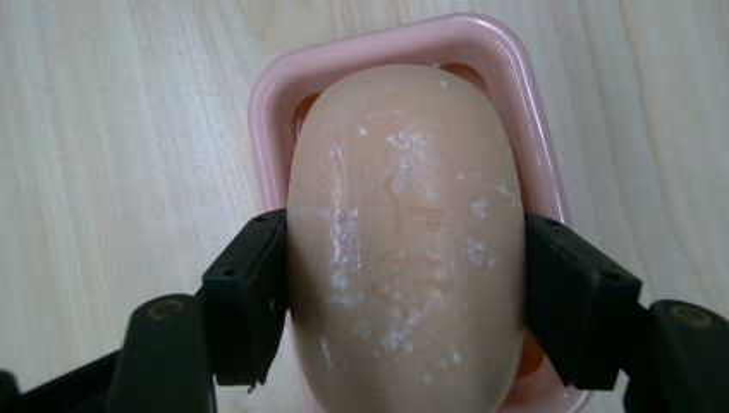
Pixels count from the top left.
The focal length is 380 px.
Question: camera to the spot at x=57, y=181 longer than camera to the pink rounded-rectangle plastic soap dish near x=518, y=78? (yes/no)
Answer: yes

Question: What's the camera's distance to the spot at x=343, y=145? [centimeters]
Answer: approx. 7 centimeters

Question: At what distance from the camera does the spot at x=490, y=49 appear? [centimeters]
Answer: approx. 11 centimeters

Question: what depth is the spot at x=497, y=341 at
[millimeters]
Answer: approx. 72 millimeters

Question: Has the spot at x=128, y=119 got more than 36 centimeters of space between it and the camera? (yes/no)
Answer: no

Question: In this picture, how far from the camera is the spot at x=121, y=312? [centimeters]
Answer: approx. 14 centimeters

